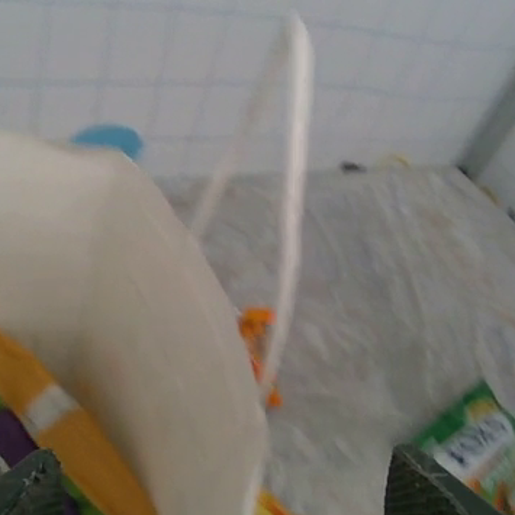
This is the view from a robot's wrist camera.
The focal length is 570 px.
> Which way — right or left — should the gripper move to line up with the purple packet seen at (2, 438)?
Left.
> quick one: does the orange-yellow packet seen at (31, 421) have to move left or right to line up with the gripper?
Right.
